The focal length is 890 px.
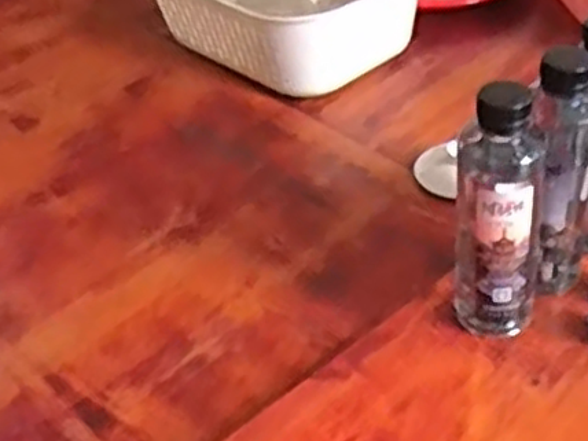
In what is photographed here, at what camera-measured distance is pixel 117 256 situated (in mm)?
731

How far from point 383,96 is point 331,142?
3.46 inches

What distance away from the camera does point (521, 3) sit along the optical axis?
3.276 feet

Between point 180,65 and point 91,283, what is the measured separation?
335 mm

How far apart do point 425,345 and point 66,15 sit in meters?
0.679

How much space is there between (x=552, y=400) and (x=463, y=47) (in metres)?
0.492

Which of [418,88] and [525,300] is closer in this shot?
[525,300]

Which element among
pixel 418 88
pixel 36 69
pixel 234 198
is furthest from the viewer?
pixel 36 69

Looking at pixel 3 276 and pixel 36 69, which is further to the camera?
pixel 36 69

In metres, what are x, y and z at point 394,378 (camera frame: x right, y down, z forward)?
(0.067, 0.104, 0.579)

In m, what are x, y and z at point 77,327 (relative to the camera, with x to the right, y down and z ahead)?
(-0.157, 0.079, 0.673)

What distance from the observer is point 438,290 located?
25.10 inches

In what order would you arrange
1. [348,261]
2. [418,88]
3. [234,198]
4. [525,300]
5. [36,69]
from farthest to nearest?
[36,69], [418,88], [234,198], [348,261], [525,300]

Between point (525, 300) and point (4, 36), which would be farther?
point (4, 36)

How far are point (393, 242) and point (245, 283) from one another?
0.119 m

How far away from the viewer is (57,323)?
0.680 metres

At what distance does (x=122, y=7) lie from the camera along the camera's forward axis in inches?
43.11

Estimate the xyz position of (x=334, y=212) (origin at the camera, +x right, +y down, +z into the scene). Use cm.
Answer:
(3.5, -0.7, 74.3)

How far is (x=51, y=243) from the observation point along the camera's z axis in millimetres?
748

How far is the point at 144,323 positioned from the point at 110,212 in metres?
0.142

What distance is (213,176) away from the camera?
803 mm

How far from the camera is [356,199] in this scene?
0.753 meters

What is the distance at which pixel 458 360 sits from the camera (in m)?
0.583
